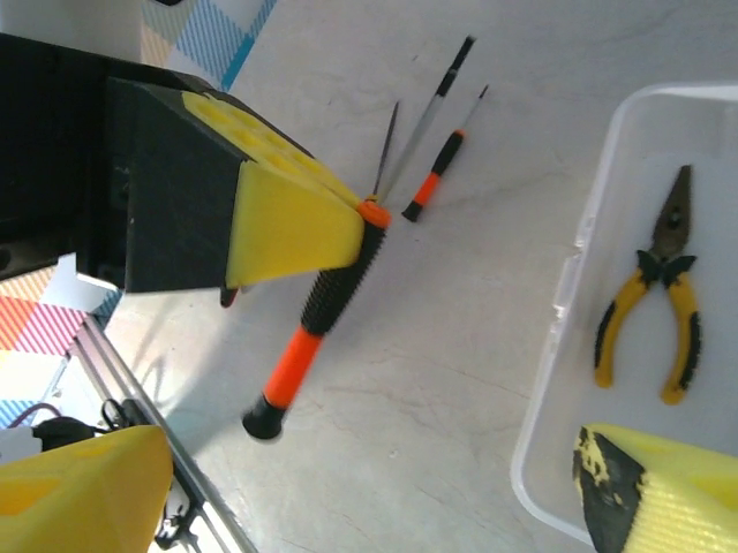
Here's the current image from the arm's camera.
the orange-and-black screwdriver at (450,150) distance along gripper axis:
36.2 cm
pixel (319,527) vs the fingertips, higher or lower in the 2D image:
Lower
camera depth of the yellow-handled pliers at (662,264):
29.8 cm
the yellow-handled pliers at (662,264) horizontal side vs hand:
Right
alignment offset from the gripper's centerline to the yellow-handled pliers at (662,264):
Right by 19.6 cm, down by 5.1 cm
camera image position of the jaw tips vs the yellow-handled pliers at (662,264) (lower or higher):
Lower
